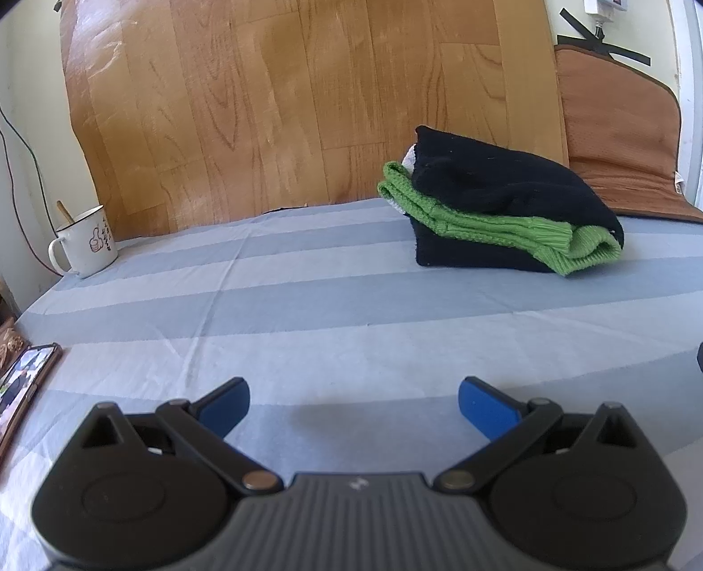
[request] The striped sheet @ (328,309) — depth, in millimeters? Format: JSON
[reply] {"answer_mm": 229}
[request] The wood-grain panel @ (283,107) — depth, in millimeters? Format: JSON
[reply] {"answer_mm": 390}
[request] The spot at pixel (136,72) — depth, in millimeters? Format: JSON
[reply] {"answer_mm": 331}
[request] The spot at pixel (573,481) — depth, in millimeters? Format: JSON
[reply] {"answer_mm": 45}
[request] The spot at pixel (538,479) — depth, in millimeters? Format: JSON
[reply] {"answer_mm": 50}
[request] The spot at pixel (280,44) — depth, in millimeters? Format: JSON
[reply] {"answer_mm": 340}
